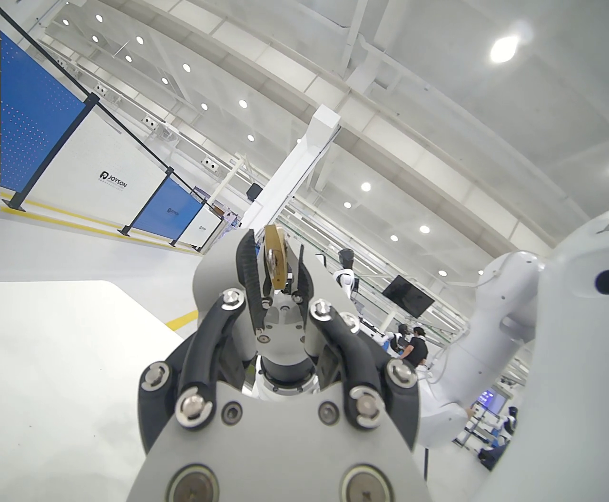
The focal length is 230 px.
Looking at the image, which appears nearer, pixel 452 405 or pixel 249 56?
pixel 452 405

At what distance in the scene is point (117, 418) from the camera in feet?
1.013

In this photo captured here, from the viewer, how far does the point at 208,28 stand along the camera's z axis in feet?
17.406

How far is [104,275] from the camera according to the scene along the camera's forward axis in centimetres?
190.4

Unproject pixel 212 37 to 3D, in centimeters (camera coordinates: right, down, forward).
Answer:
(-187.3, -536.2, 529.7)

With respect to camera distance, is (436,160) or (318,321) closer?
(318,321)

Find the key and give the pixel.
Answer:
(274,261)

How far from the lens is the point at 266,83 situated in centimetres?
556.2

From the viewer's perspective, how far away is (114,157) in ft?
7.810

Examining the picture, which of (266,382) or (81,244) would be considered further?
(81,244)

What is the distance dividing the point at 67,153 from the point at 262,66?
5173 millimetres

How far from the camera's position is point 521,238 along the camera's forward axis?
490.5cm

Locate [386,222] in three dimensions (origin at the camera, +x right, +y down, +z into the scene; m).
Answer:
(2.909, -0.927, 6.701)

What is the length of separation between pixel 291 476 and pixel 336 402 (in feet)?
0.076

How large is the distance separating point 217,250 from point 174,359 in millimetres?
57

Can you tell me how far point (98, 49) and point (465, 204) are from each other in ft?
36.359

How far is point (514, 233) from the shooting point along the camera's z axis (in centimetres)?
490.4

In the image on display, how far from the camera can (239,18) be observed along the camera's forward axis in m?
5.354
